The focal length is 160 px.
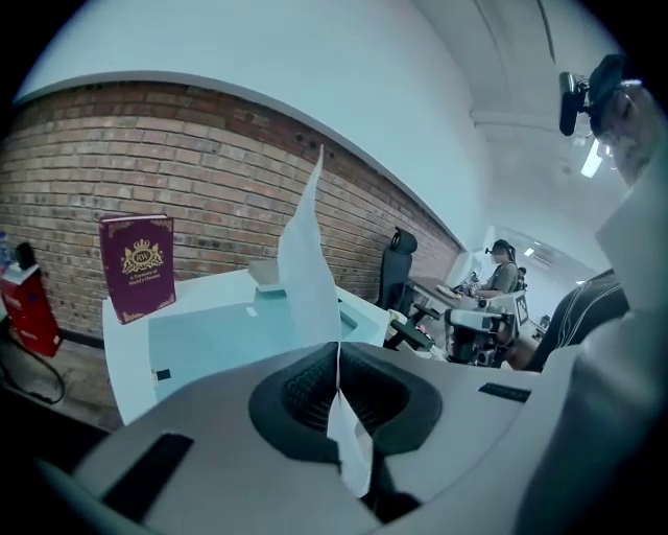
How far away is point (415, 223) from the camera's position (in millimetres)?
1373

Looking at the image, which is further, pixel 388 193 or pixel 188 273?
pixel 388 193

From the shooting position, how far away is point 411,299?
1.16 metres

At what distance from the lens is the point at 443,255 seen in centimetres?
214.2

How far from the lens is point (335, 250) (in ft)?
3.31

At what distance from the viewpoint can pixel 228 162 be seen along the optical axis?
510 millimetres

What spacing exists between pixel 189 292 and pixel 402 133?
124.1cm

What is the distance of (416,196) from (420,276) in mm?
1209

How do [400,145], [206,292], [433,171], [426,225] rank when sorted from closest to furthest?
[206,292]
[400,145]
[433,171]
[426,225]

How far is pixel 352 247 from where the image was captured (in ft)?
3.53

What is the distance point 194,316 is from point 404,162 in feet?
3.98

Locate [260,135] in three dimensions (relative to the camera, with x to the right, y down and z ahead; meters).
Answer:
(-0.318, -0.566, 0.522)

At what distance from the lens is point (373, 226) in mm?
1098

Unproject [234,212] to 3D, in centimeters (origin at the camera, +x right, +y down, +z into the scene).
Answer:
(-44.7, -24.3, 61.4)

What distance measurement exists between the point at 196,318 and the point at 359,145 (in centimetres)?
90.8

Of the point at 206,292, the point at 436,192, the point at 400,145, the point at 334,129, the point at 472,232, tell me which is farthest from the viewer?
the point at 472,232

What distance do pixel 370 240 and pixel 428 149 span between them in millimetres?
815

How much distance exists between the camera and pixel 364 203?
38.30 inches

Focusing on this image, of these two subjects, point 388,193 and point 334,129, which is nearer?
point 334,129

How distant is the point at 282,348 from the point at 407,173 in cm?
113.4

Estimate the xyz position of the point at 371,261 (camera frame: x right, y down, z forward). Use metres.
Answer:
(0.293, -0.043, 1.251)

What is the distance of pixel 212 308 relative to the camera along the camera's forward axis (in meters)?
0.35
